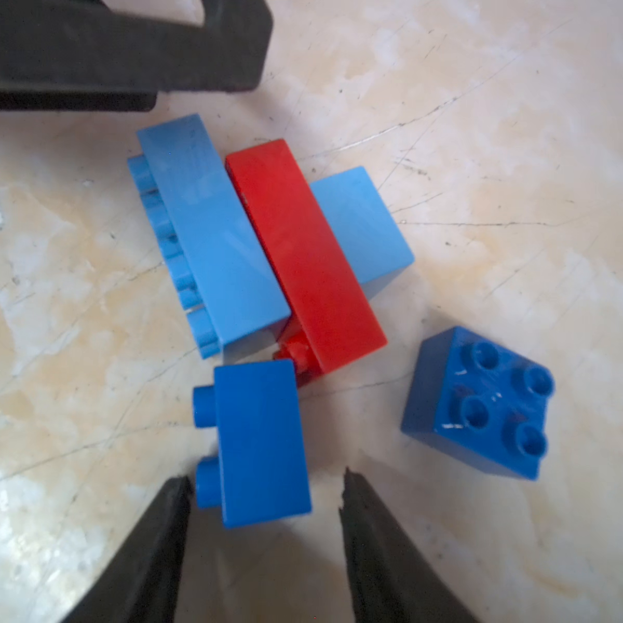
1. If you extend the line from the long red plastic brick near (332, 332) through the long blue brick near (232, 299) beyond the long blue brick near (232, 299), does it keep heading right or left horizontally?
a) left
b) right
a
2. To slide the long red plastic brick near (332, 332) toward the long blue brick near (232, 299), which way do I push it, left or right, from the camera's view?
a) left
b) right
a
